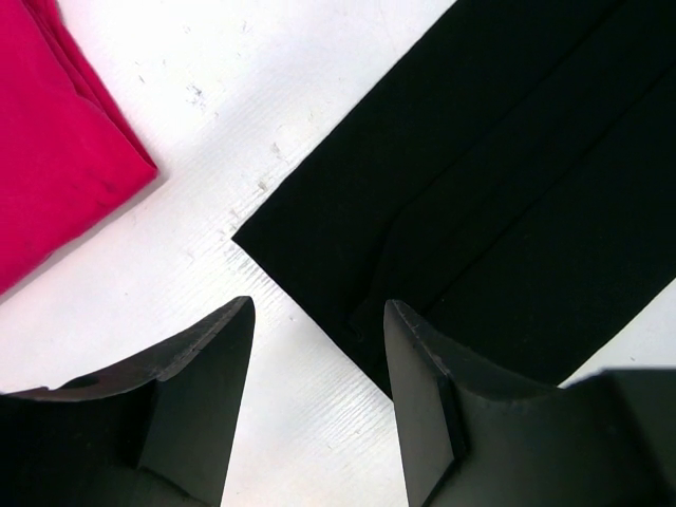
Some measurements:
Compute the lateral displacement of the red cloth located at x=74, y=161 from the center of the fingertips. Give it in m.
left 0.173
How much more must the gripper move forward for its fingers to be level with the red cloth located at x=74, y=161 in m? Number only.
0.148
